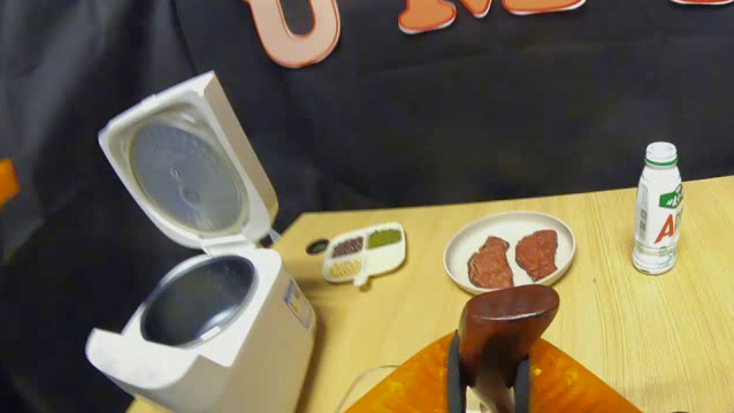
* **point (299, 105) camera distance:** 84.3 cm
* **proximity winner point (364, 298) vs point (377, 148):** point (364, 298)
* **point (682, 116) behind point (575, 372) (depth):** 34.2 cm
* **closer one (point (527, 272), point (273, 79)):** point (527, 272)
